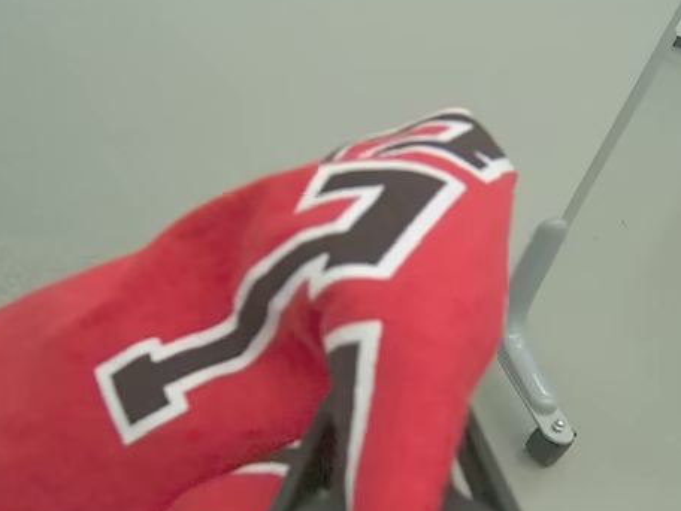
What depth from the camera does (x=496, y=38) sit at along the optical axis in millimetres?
758

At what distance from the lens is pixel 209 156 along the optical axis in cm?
72.1

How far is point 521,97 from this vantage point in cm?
81.1

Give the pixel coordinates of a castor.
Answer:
(547, 440)

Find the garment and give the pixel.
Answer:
(8, 486)

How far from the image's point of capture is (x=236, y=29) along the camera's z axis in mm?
665

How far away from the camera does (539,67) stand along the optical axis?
79.7 cm

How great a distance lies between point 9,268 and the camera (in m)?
0.359

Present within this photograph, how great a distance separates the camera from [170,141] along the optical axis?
0.699 meters
